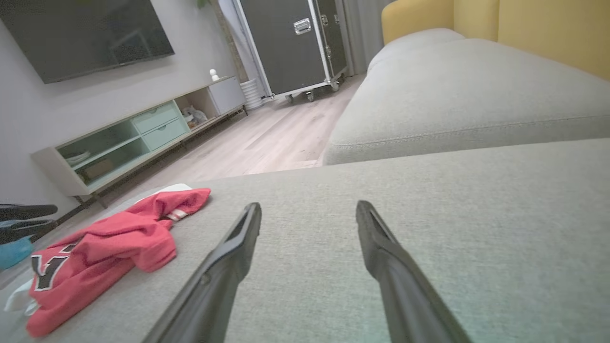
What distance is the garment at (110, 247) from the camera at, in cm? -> 23
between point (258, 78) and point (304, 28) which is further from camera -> point (258, 78)
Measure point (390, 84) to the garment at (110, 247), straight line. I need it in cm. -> 72
